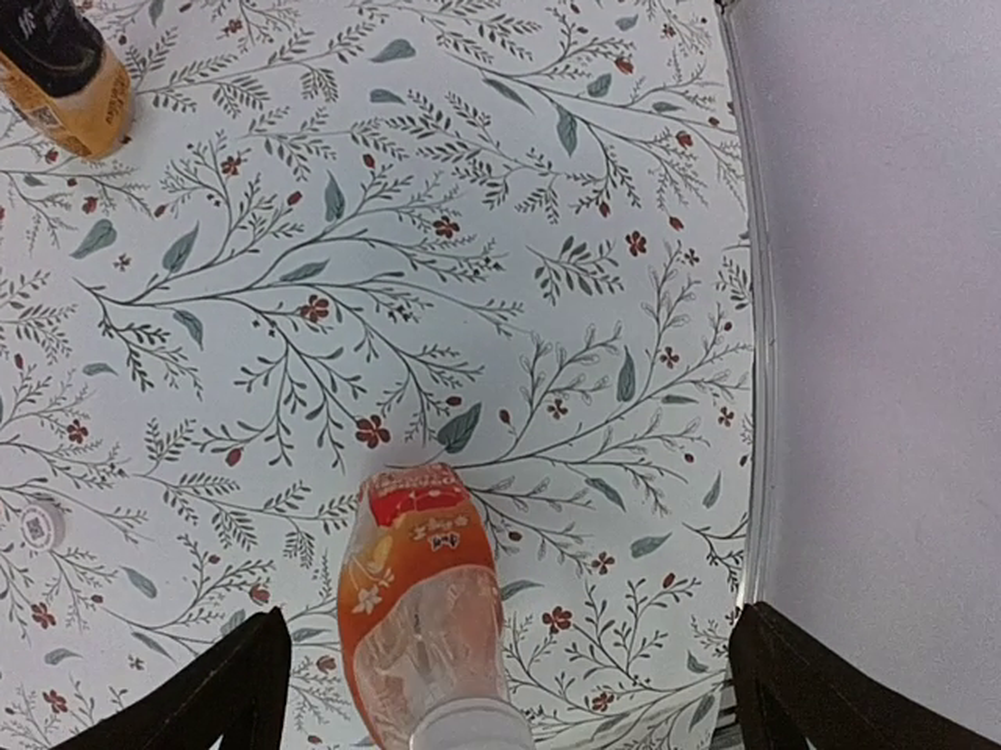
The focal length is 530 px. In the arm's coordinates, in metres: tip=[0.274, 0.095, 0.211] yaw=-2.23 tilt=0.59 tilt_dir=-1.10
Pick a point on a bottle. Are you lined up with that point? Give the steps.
Bottle: at (418, 597)
Spot straight below the gripper: (451, 563)
Gap right in the picture ≈ -0.010 m
Gap up in the picture ≈ -0.009 m
Picture right, in the arm's axes = (cos(yaw), sin(yaw)) = (cos(-2.23), sin(-2.23)) = (-0.612, -0.790)
Picture up, in the arm's axes = (-sin(yaw), cos(yaw)) = (0.790, -0.612)
Move = gap right × picture right + gap up × picture up = -0.010 × (-0.612, -0.790) + (-0.009) × (0.790, -0.612) = (-0.001, 0.013) m
Goal = tip + move = (0.274, 0.095) + (-0.001, 0.013) = (0.273, 0.108) m
Distance to move = √((-0.001)² + 0.013²) = 0.013 m
Lined up (within 0.02 m)? 0.013 < 0.02, so yes
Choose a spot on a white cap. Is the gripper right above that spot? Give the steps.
White cap: at (466, 722)
Spot straight below the gripper: (451, 563)
Gap right in the picture ≈ -0.004 m
Gap up in the picture ≈ -0.036 m
Picture right, in the arm's axes = (cos(yaw), sin(yaw)) = (cos(-2.23), sin(-2.23)) = (-0.612, -0.790)
Picture up, in the arm's axes = (-sin(yaw), cos(yaw)) = (0.790, -0.612)
Move = gap right × picture right + gap up × picture up = -0.004 × (-0.612, -0.790) + (-0.036) × (0.790, -0.612) = (-0.026, 0.025) m
Goal = tip + move = (0.274, 0.095) + (-0.026, 0.025) = (0.248, 0.120) m
Distance to move = √((-0.026)² + 0.025²) = 0.036 m
Lined up (within 0.02 m)? 0.036 ≥ 0.02, so no
